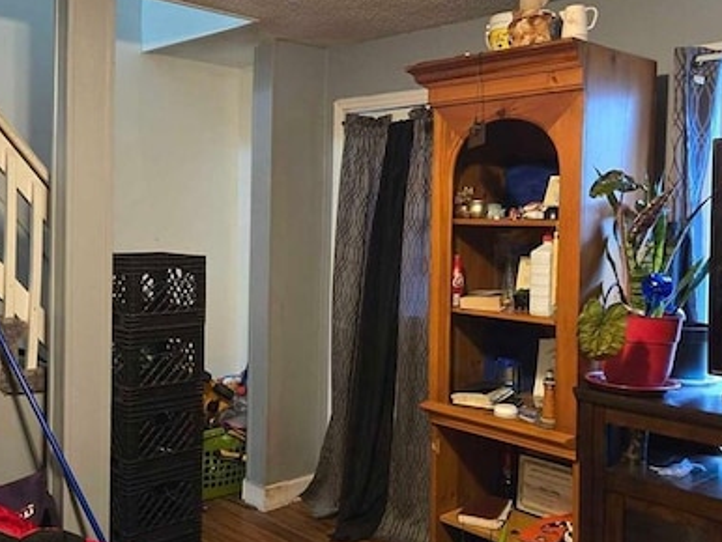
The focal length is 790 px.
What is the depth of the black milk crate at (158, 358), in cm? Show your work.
Opposite edges: (112, 360), (204, 356)
Actual span: about 34.0 cm
Apparent span = sqrt((204 - 112)^2 + (360 - 356)^2) = 92 px
Distance = focal length * actual span / apparent span = 790 * 34.0 / 92 = 292.0 cm
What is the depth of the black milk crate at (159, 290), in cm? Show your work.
Opposite edges: (112, 285), (206, 285)
Actual span: about 35.0 cm
Apparent span = 206 - 112 = 94 px
Distance = focal length * actual span / apparent span = 790 * 35.0 / 94 = 294.1 cm
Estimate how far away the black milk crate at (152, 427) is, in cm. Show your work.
Opposite edges: (111, 423), (204, 422)
Actual span: about 34.2 cm
Apparent span = sqrt((204 - 111)^2 + (423 - 422)^2) = 93 px
Distance = focal length * actual span / apparent span = 790 * 34.2 / 93 = 290.5 cm
